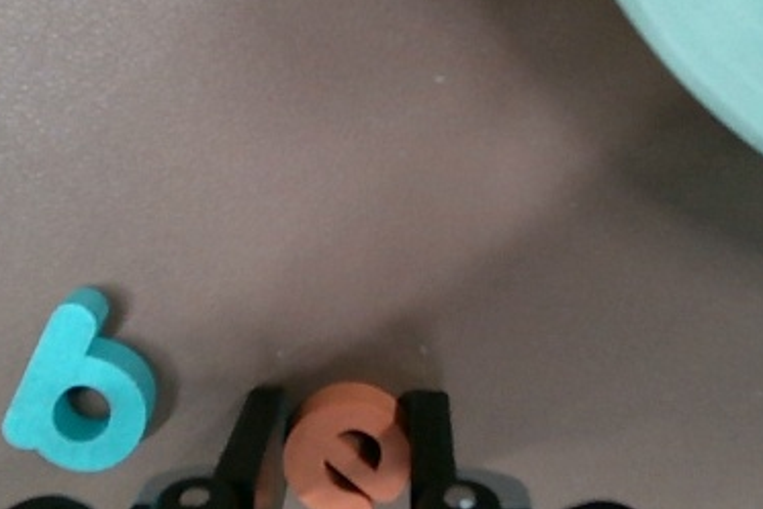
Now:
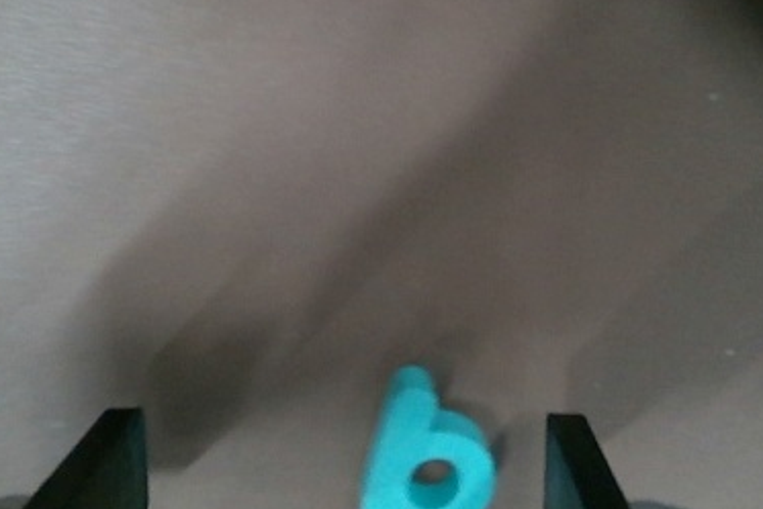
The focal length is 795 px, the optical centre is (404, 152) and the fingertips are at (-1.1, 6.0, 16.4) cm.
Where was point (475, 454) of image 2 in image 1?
[129, 390]
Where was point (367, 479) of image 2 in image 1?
[15, 393]
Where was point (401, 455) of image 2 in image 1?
[52, 374]
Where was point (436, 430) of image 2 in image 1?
[91, 355]
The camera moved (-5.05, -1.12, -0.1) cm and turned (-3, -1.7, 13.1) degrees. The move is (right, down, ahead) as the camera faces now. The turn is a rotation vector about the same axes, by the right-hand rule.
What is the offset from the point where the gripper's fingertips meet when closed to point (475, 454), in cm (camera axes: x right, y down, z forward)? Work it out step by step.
Same point in image 1: (129, 390)
Lens distortion: small
Corrected for the turn = (129, 390) rotated by (3, 1.7, -13.1) degrees = (214, 396)
Parallax in x = 214 - 475 = -261 px
Pixels from centre = 214 - 404 = -190 px
Depth = (focal length × move right - pixels from centre × move ahead) / parallax = (795 × (-5.05) - (-190) × (-0.1)) / (-261) = (-4014.75 - 19) / (-261) = -4033.75 / (-261) = 15.5 cm
Right of the camera = (x - centre x) × depth / focal length = (475 - 404) × 15.5 / 795 = 1.4 cm
Down from the camera = (y - centre y) × depth / focal length = (454 - 152) × 15.5 / 795 = 5.9 cm
Offset = (right, down, depth) - fingertips = (1.4, 5.9, 15.5) - (-1.1, 6.0, 16.4) = (2.5, -0.1, -0.9) cm
If I closed now, would that point be between the fingertips? maybe
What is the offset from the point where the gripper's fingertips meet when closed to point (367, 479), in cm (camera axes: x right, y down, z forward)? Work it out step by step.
Same point in image 1: (15, 393)
Lens distortion: small
Corrected for the turn = (15, 393) rotated by (3, 1.7, -13.1) degrees = (108, 422)
Parallax in x = 108 - 367 = -259 px
Pixels from centre = 108 - 404 = -296 px
Depth = (focal length × move right - pixels from centre × move ahead) / parallax = (795 × (-5.05) - (-296) × (-0.1)) / (-259) = (-4014.75 - 29.6) / (-259) = -4044.35 / (-259) = 15.6 cm
Right of the camera = (x - centre x) × depth / focal length = (367 - 404) × 15.6 / 795 = -0.7 cm
Down from the camera = (y - centre y) × depth / focal length = (479 - 152) × 15.6 / 795 = 6.4 cm
Offset = (right, down, depth) - fingertips = (-0.7, 6.4, 15.6) - (-1.1, 6.0, 16.4) = (0.4, 0.4, -0.8) cm
If I closed now, would that point be between the fingertips? yes
